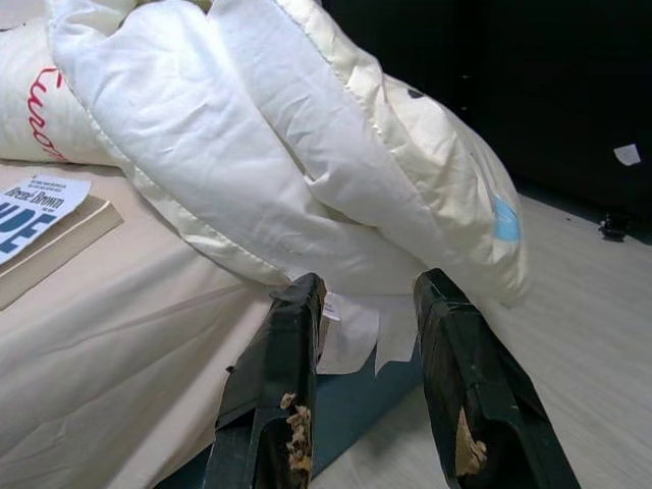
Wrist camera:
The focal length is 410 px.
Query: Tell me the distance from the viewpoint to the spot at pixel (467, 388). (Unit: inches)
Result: 2.6
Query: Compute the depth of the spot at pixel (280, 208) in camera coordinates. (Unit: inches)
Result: 11.0
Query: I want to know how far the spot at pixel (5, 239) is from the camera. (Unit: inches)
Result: 11.5
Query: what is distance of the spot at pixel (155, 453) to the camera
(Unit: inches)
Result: 12.6
